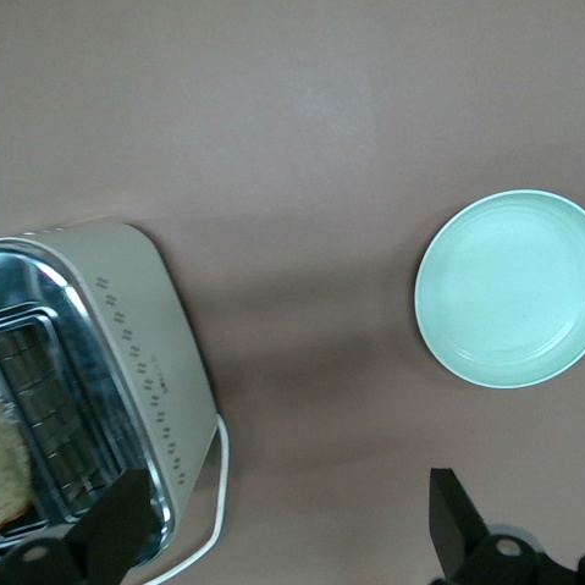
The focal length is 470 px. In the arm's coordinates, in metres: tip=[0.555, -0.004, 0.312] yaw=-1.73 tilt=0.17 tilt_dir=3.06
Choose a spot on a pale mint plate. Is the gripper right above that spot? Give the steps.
Pale mint plate: pixel (514, 288)
Spot straight below the gripper: (306, 278)
Offset right in the picture ≈ 0.211 m
Offset up in the picture ≈ -0.015 m
Picture right, in the arm's axes = (cos(yaw), sin(yaw)) = (cos(-1.73), sin(-1.73)) = (-0.159, -0.987)
Picture up, in the arm's axes = (-sin(yaw), cos(yaw)) = (0.987, -0.159)
Move = offset right × picture right + offset up × picture up = 0.211 × (-0.159, -0.987) + (-0.015) × (0.987, -0.159) = (-0.048, -0.206) m
Goal = tip + move = (0.555, -0.004) + (-0.048, -0.206) = (0.507, -0.210) m
Distance to move = √((-0.048)² + (-0.206)²) = 0.212 m
Lined up (within 0.02 m)? 0.212 ≥ 0.02, so no
